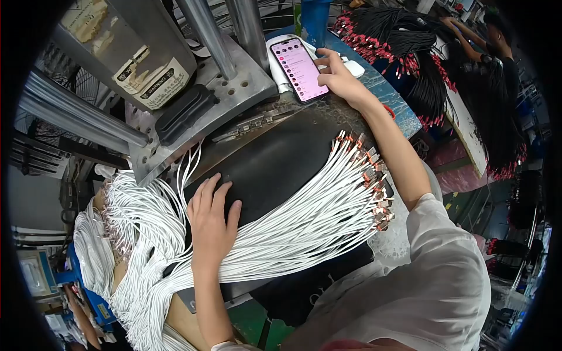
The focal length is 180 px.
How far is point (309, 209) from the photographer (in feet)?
1.015

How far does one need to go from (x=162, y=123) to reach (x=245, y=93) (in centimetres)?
13.5

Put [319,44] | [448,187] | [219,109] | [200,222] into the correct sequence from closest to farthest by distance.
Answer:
[219,109], [200,222], [319,44], [448,187]

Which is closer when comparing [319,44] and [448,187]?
[319,44]

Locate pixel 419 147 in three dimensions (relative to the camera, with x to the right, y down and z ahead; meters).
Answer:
(0.939, -0.243, 0.966)

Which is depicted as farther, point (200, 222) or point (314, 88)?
point (314, 88)

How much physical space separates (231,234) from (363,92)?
352 mm

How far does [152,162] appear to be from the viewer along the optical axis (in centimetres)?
23.4

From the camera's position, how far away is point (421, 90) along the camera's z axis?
1.319ft

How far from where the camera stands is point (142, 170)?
0.767 feet

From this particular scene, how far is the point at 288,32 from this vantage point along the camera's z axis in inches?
15.93

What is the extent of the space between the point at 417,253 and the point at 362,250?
276mm

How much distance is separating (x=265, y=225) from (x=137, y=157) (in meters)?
0.266

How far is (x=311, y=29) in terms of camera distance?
0.280m

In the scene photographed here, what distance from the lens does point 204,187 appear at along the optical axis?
308mm

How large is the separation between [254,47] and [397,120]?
0.350m

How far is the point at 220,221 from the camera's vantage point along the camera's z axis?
0.283m

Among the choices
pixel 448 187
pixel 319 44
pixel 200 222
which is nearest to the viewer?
pixel 200 222

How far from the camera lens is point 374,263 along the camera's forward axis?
0.457m

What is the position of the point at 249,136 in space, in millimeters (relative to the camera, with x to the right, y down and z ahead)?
(-69, -96, 361)

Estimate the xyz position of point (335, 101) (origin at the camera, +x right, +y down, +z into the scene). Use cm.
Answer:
(11.5, -17.9, 35.6)

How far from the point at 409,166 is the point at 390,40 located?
1.634ft

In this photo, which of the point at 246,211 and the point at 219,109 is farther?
the point at 246,211
